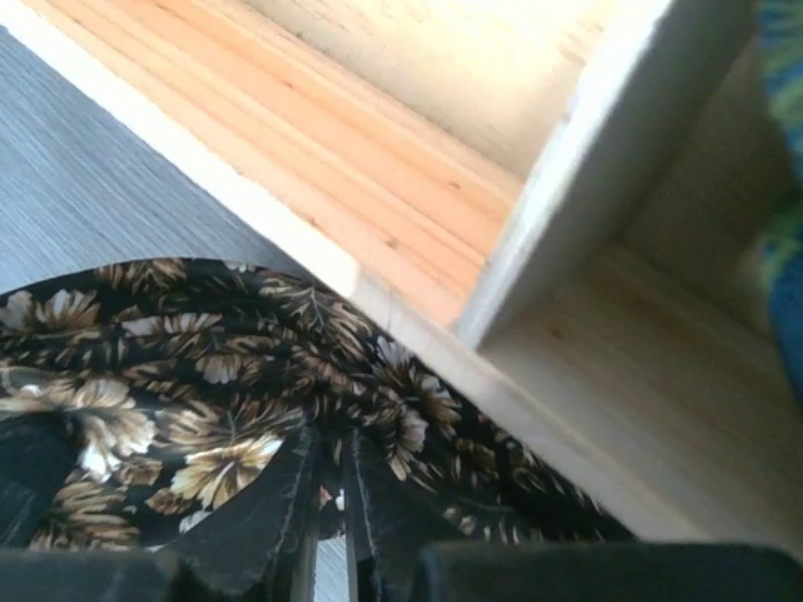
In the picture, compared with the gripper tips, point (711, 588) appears lower.
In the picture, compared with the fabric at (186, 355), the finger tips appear lower.
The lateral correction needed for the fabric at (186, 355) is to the left.
